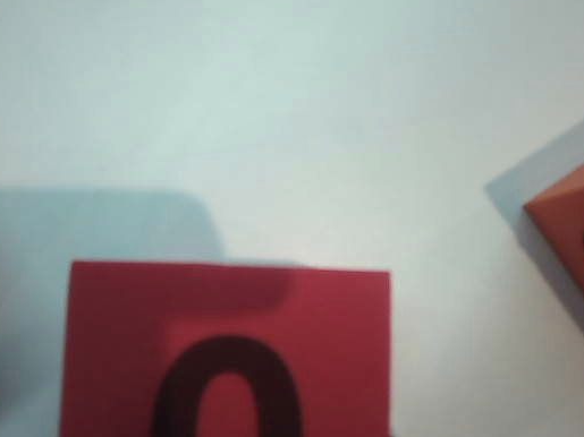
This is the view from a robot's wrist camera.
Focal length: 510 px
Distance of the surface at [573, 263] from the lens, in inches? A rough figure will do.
about 5 inches

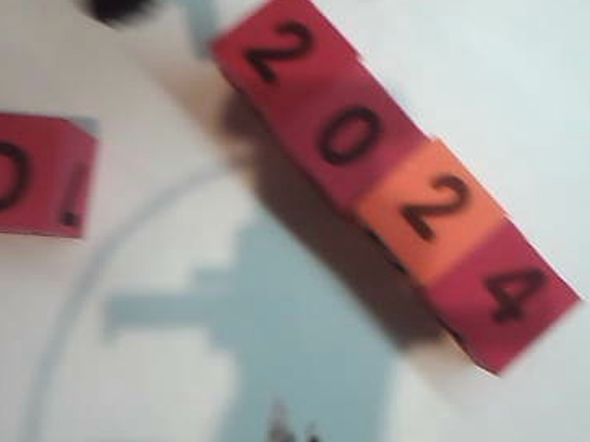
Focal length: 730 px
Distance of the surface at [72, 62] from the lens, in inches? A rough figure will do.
about 15 inches

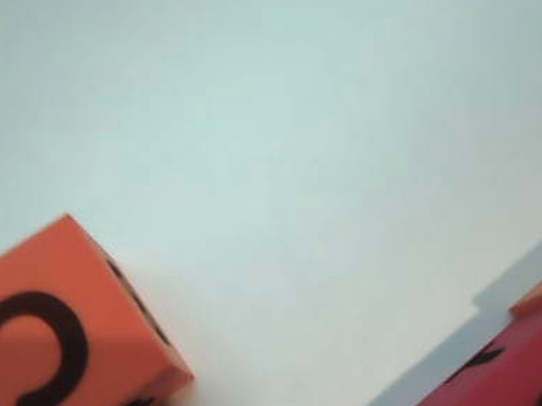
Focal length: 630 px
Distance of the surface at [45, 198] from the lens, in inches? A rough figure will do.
about 9 inches

